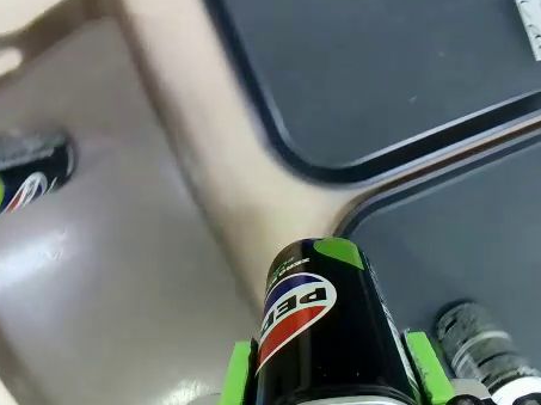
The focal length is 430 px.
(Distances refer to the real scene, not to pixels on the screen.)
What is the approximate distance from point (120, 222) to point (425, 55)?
0.257m

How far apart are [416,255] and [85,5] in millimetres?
311

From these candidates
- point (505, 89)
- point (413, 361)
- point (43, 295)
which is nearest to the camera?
point (413, 361)

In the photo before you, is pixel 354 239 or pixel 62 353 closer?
pixel 354 239

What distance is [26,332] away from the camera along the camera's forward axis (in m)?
0.356

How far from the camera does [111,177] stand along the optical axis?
314mm

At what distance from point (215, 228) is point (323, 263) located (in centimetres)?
17.5

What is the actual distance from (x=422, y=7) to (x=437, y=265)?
195 mm

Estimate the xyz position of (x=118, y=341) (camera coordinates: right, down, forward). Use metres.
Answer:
(-0.135, 0.117, 0.348)

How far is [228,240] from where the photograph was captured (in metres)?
0.320

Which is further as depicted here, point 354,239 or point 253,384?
point 354,239

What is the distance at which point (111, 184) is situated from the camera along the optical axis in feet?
1.035

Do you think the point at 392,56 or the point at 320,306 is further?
the point at 392,56

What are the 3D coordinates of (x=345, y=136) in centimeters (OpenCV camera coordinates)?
(5.2, -4.7, 29.6)

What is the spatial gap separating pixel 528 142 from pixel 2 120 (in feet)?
1.375

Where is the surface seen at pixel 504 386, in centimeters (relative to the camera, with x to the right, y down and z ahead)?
(13.7, 10.8, 21.2)

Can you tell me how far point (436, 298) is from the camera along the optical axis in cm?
32.0

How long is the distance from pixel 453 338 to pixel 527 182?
13.5 centimetres

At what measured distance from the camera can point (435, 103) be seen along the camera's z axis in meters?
0.286

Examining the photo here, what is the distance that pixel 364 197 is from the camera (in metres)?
0.308

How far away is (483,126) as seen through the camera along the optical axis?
287mm

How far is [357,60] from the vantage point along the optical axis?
11.16 inches

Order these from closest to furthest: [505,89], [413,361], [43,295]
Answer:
[413,361] < [505,89] < [43,295]
